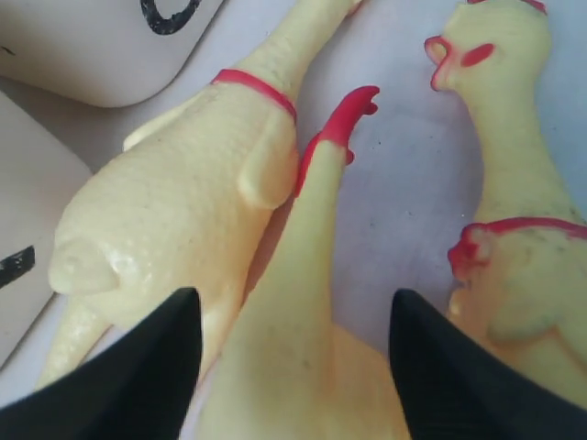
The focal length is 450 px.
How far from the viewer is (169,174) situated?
6.98 inches

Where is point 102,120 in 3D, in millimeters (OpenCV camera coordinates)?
(-122, -51, 292)

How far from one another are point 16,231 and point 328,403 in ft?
0.515

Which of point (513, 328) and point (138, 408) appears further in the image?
point (513, 328)

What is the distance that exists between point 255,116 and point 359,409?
0.124 meters

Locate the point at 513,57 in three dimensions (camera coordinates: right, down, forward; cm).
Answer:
(9.8, -6.3, 20.3)

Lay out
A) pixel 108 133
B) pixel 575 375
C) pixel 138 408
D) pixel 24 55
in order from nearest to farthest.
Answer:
pixel 138 408 < pixel 575 375 < pixel 24 55 < pixel 108 133

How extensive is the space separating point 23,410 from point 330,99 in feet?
0.732

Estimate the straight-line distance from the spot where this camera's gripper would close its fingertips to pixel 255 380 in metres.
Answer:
0.024

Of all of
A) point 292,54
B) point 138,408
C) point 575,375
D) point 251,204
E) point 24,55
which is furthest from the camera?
point 24,55

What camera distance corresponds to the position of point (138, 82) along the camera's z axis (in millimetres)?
269

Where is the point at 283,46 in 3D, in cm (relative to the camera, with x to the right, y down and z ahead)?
(-0.4, -7.6, 22.4)

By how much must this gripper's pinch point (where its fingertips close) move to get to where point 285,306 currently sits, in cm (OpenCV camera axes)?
(-0.4, 0.1, 2.0)

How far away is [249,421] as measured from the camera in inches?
4.87

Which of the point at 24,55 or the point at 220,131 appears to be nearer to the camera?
the point at 220,131

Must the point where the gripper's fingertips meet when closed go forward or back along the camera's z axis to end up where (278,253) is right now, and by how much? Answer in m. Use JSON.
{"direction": "forward", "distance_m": 0.034}

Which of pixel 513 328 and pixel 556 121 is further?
pixel 556 121

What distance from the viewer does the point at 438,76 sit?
21.6cm

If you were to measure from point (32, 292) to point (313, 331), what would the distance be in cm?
16.2

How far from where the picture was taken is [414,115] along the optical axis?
244mm

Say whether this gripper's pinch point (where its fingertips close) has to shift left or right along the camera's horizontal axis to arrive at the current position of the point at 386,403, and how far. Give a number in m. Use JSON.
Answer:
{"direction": "right", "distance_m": 0.027}

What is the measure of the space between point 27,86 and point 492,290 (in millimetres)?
309

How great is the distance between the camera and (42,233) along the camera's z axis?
0.215 m

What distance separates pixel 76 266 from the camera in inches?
6.38

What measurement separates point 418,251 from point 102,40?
19.1cm

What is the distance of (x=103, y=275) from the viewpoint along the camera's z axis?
16.2 cm

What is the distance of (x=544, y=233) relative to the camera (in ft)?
0.465
